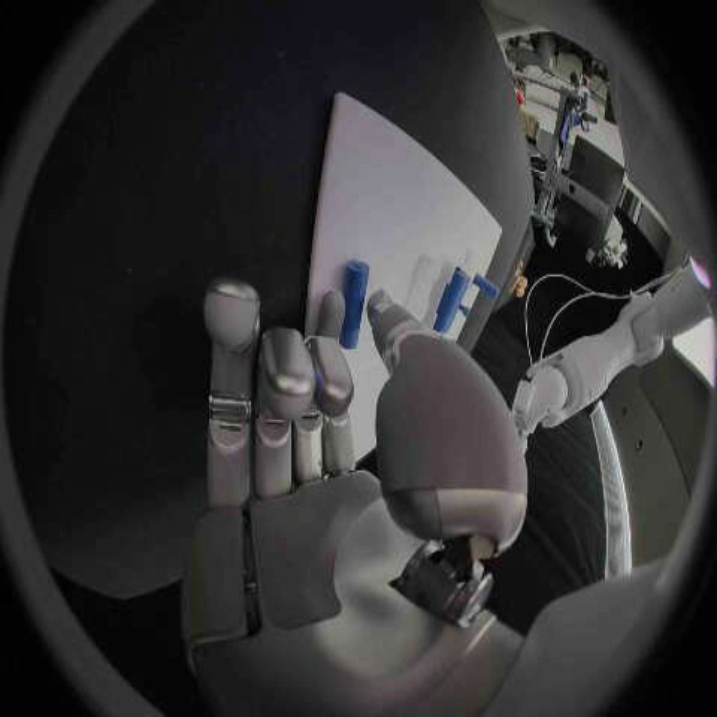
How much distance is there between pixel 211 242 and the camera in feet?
0.235

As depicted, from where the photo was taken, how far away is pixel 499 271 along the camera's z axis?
16.69 inches

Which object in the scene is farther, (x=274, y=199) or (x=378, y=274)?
(x=378, y=274)

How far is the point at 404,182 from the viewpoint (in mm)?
114

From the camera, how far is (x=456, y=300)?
0.193m

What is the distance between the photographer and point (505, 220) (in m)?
0.284

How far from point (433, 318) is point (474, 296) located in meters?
0.177

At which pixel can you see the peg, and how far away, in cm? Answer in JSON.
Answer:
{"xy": [353, 303], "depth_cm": 12.7}

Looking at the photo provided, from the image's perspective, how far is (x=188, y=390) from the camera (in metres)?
0.097

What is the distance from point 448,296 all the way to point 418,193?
9.5 centimetres

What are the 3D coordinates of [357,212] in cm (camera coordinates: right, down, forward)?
(0.3, -6.9, 10.7)

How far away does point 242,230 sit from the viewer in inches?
3.09

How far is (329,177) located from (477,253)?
0.257 meters

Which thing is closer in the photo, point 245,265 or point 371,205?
point 245,265

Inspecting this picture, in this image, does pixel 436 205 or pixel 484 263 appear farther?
pixel 484 263

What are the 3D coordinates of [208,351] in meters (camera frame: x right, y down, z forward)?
(-0.083, -0.003, 0.096)

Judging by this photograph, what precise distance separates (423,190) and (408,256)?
0.148ft

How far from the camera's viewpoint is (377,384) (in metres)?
0.236
